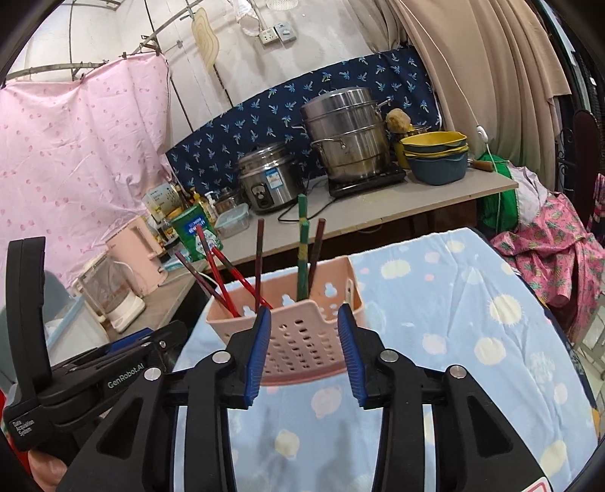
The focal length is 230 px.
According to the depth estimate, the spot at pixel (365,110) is 641 mm from the camera.
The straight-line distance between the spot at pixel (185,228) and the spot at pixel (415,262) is 688 mm.
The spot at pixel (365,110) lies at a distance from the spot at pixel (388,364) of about 781 mm.
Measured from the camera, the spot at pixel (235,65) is 912 mm away.
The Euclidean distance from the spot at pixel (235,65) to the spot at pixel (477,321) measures 1428 mm.
